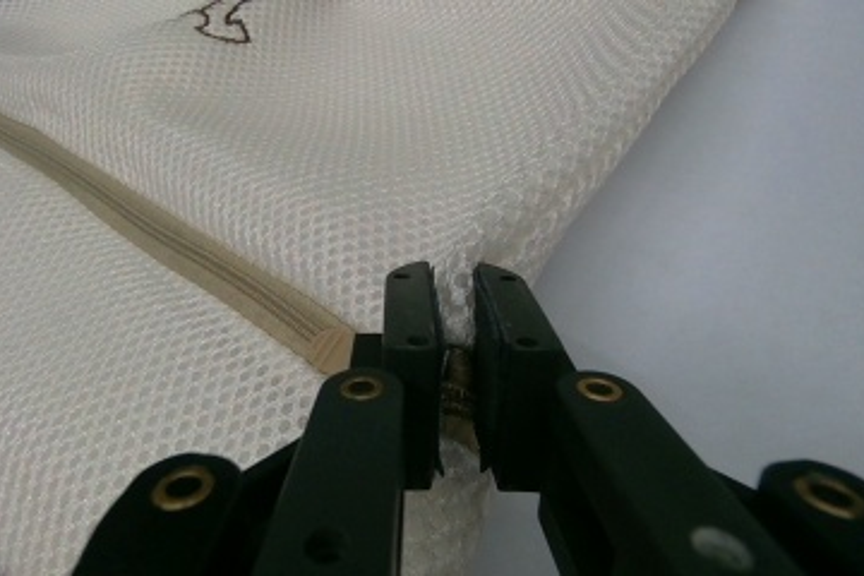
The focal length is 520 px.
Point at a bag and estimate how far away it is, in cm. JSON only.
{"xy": [183, 162], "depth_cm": 16.5}
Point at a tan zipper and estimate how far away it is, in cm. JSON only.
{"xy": [270, 303], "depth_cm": 13.0}
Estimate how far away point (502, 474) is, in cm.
7.9
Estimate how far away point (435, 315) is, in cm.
8.6
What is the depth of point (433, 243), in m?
0.13
